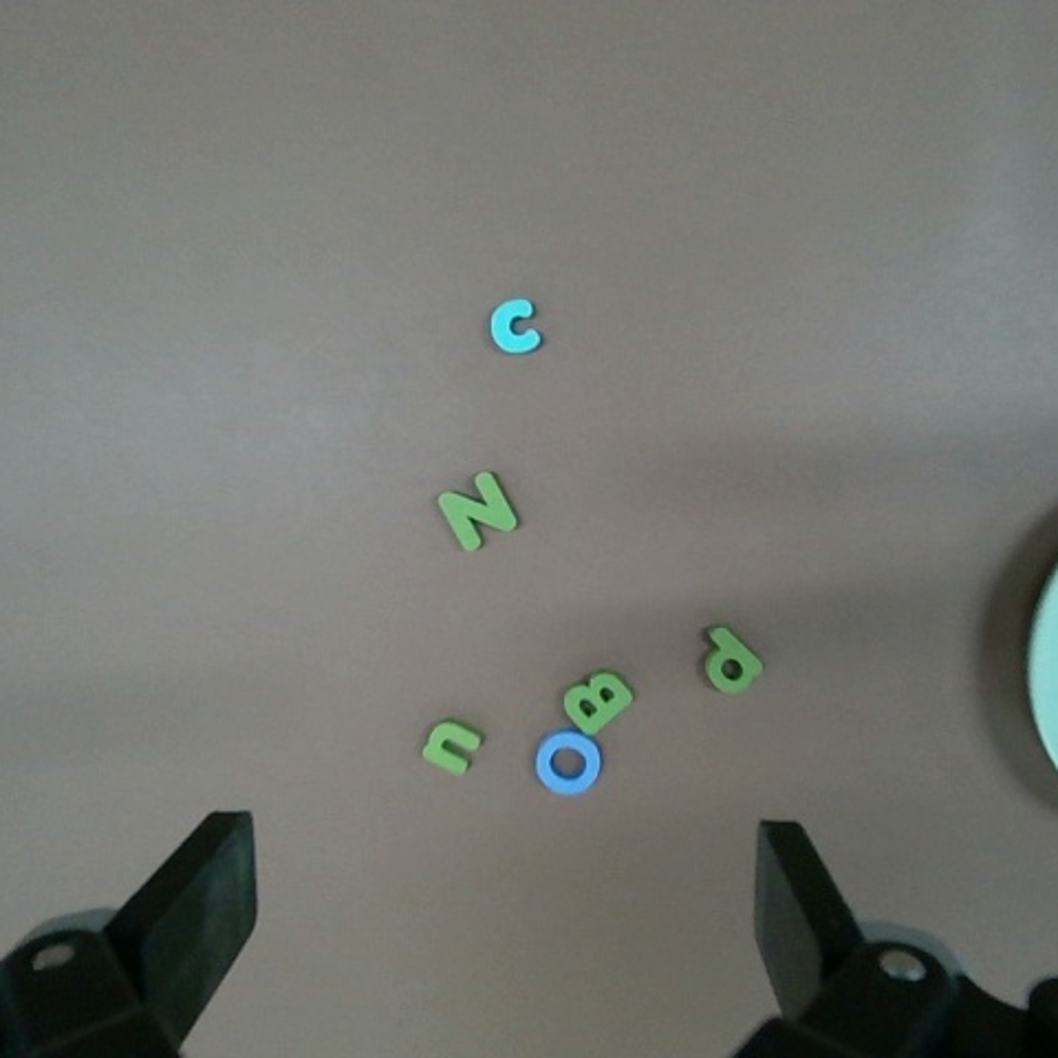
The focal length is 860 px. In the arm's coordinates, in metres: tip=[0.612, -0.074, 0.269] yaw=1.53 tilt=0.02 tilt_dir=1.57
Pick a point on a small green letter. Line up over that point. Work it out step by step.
Small green letter: at (594, 704)
Going straight down, the gripper lands at: (529, 615)
Error right in the picture ≈ 0.031 m
Error up in the picture ≈ -0.045 m
Picture right, in the arm's axes = (cos(yaw), sin(yaw)) = (cos(1.53), sin(1.53)) = (0.041, 0.999)
Picture up, in the arm's axes = (-sin(yaw), cos(yaw)) = (-0.999, 0.041)
Move = error right * picture right + error up * picture up = 0.031 * (0.041, 0.999) + (-0.045) * (-0.999, 0.041) = (0.046, 0.029) m
Target = tip + move = (0.612, -0.074) + (0.046, 0.029) = (0.658, -0.045) m
Distance to move = sqrt(0.046^2 + 0.029^2) = 0.054 m
Already lined up (within 0.02 m)? 0.054 >= 0.02, so no
